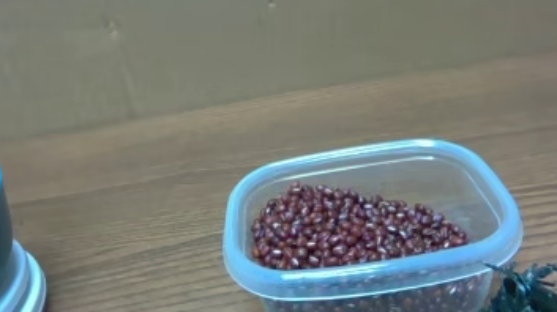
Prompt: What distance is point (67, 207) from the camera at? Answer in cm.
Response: 48.7 centimeters.

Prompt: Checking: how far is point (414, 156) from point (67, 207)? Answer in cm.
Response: About 32.9 centimeters, straight-line.

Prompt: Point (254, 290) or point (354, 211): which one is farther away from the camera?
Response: Farther: point (354, 211)

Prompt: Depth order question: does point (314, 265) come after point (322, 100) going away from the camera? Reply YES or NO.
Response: NO

